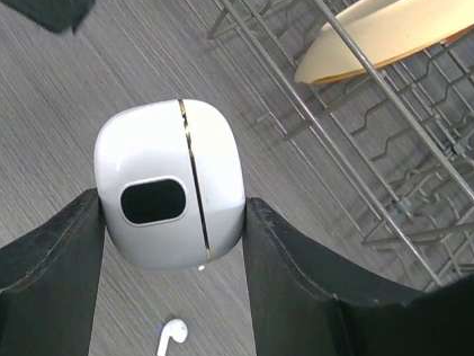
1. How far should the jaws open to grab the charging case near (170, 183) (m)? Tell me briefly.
The real-world width of the charging case near (170, 183) is close to 0.043 m.
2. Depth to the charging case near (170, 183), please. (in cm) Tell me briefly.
The z-distance from the camera to the charging case near (170, 183) is 12.7 cm.
